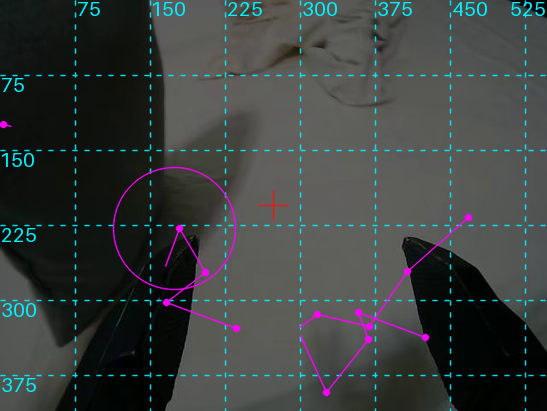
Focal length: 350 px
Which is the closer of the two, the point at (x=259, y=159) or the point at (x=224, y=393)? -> The point at (x=224, y=393)
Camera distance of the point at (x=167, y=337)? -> 79 millimetres
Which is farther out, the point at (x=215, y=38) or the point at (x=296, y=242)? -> The point at (x=215, y=38)
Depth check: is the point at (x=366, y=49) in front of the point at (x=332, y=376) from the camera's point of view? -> No
